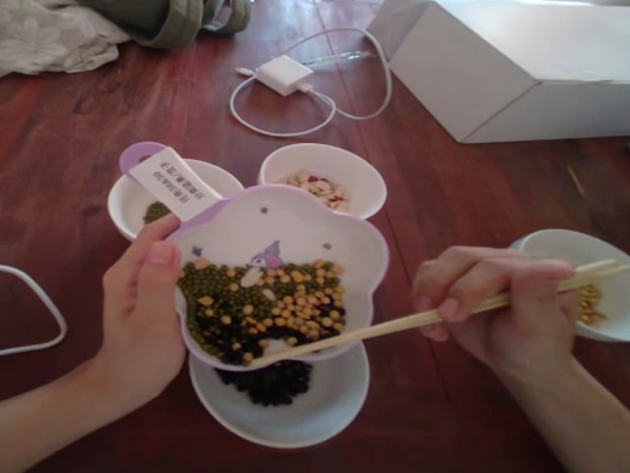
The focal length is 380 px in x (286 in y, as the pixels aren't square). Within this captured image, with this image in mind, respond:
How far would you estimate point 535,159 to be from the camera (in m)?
0.578

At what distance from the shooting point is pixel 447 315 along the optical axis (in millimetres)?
247

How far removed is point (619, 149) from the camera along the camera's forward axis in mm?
647

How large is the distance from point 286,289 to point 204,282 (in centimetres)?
5.8

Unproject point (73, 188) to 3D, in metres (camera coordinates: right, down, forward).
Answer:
(-0.237, -0.059, 0.332)

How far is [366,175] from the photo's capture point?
402 mm

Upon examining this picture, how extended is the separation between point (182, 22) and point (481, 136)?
43.3 cm

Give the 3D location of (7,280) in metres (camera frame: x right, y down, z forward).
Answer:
(-0.247, 0.052, 0.274)

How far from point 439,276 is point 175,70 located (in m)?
0.463

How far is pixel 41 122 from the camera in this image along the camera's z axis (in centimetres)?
35.4

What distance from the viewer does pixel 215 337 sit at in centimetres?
25.2

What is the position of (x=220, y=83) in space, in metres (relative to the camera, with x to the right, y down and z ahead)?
(-0.124, -0.276, 0.476)

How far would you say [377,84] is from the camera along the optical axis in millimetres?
575

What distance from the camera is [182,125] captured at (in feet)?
1.371

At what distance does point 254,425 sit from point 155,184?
205mm

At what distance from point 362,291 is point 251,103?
35.6cm

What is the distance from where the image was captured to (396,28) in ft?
1.820
